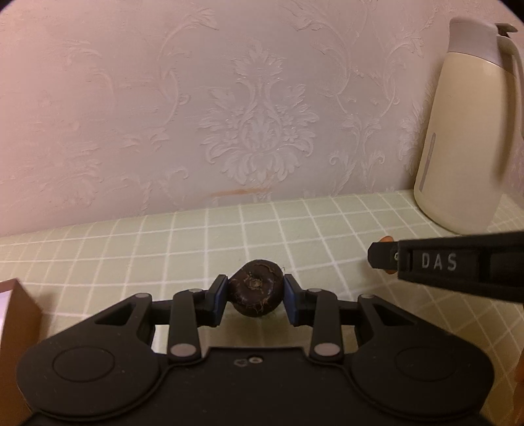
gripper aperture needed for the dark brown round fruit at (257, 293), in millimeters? 36 mm
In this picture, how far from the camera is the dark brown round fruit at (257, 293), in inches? 5.4 in
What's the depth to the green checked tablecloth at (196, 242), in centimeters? 23.5 cm
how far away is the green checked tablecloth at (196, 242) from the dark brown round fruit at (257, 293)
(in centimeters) 11.7 cm
